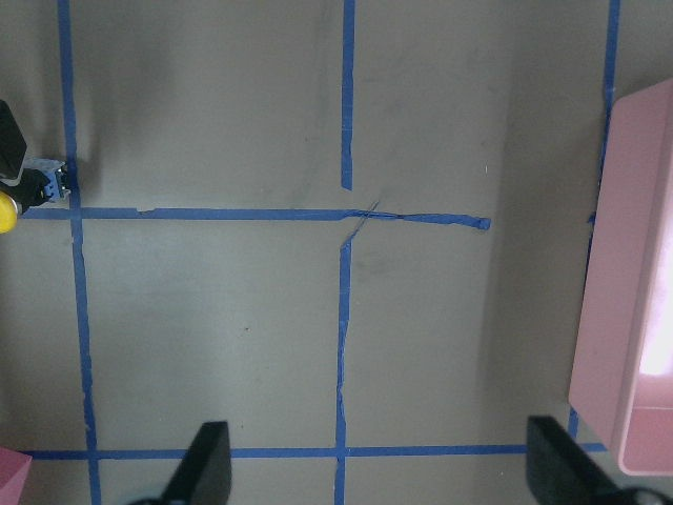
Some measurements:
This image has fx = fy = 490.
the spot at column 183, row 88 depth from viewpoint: 0.421 metres
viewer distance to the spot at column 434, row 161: 0.443 metres
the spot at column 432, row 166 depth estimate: 0.443 metres
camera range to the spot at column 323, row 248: 0.450 metres
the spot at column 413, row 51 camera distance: 0.425 metres
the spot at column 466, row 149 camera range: 0.442 metres
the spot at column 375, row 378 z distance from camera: 0.474 metres
